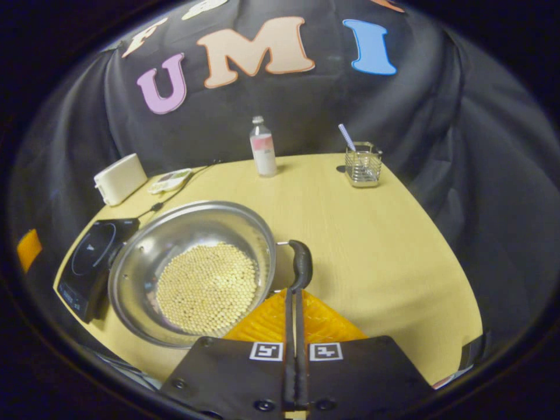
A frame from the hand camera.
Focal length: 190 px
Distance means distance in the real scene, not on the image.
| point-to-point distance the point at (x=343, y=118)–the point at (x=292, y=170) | 27.6cm |
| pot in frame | yes |
